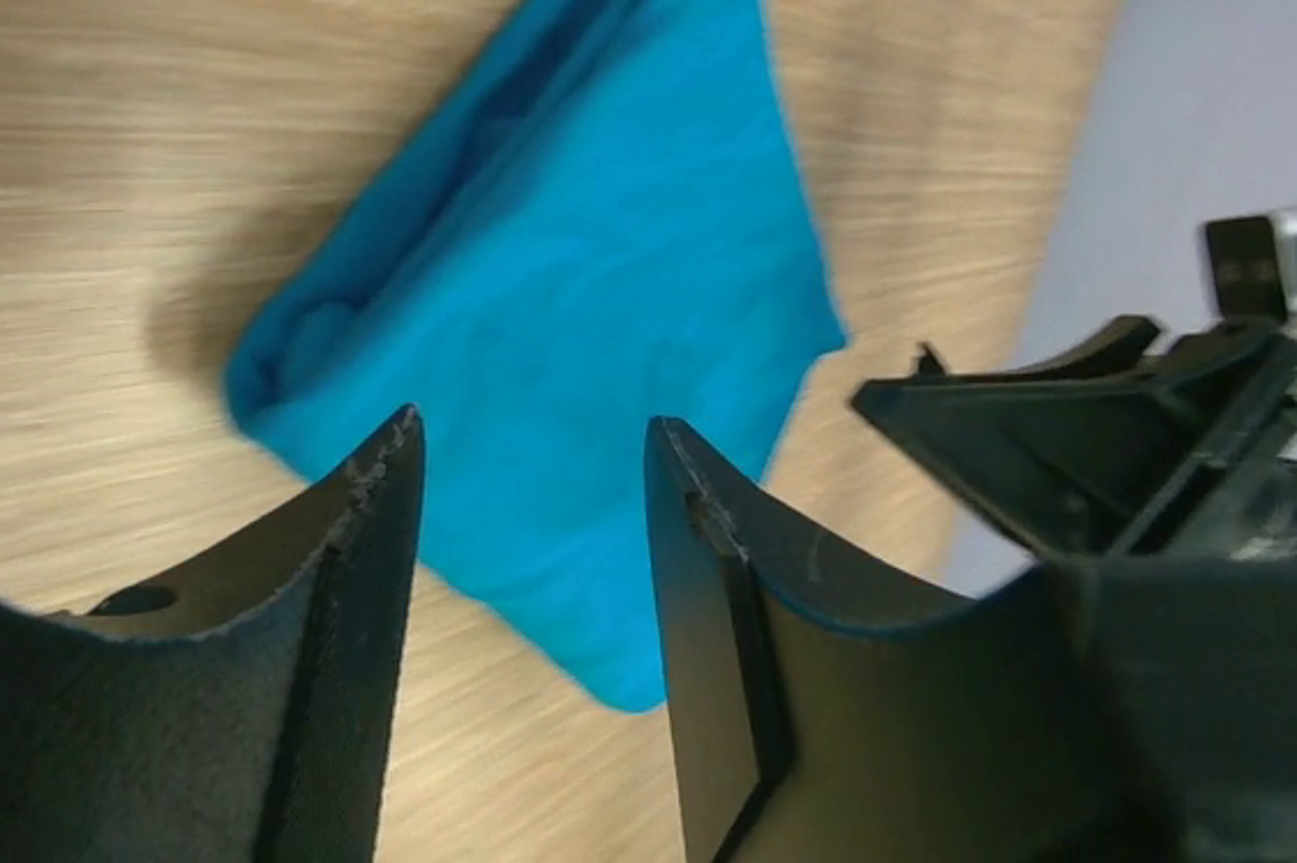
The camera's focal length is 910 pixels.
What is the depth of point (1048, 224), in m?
0.647
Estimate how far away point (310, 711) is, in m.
0.073
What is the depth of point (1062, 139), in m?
0.612
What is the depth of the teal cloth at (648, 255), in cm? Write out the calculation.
Physical size ≈ 17.8 cm
Edge pixels: (423, 555), (774, 89)
Size in the image = √((774 − 423)² + (555 − 89)²) = 583 px
Depth = focal length × physical size ÷ size in the image = 910 × 17.8 ÷ 583 = 27.8 cm
